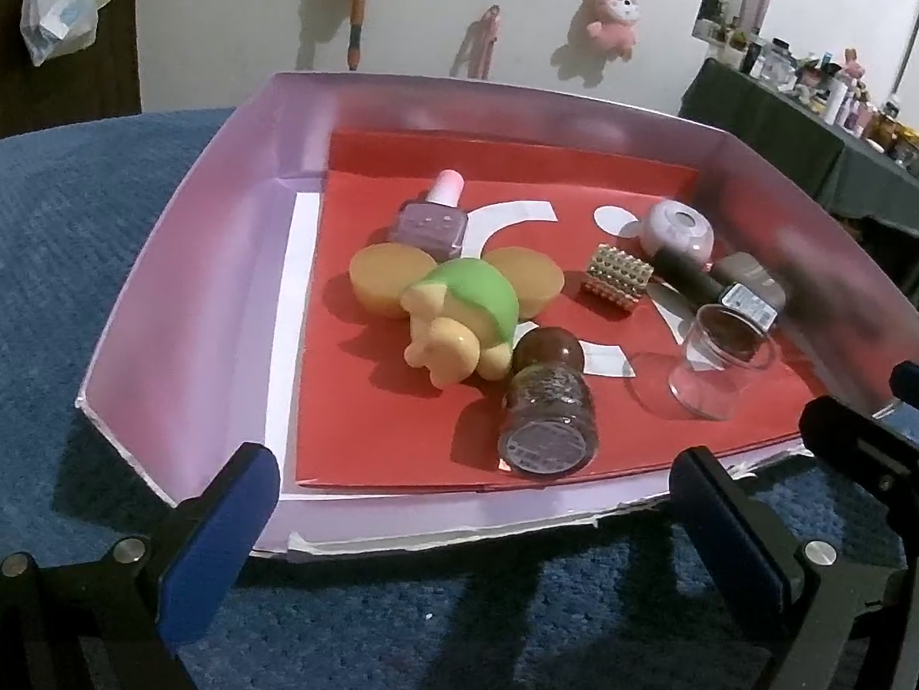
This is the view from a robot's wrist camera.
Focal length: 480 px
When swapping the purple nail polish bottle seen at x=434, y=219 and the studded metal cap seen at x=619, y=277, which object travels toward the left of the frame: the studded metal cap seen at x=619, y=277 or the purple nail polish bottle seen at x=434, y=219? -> The studded metal cap.
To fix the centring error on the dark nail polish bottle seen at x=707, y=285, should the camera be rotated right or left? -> Right.
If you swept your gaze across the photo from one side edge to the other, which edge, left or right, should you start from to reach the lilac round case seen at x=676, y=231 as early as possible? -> Right.
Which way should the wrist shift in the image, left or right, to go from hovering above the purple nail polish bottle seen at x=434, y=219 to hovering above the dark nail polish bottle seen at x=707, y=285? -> Right.
